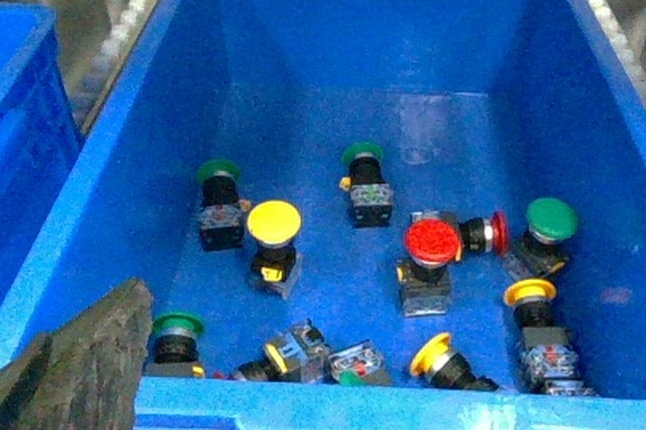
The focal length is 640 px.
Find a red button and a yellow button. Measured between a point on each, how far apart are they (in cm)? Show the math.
Red button: at (430, 238), depth ≈ 46.7 cm
Yellow button: at (274, 221), depth ≈ 47.5 cm
Offset across the image ≈ 11.6 cm
Depth offset = 47.5 - 46.7 = 0.8 cm
Straight-line distance = √(offset across the image² + depth offset²) = √(11.6² + 0.8²) = 11.6 cm
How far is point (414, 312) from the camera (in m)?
0.485
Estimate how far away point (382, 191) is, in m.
0.564
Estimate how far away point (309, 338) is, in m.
0.448
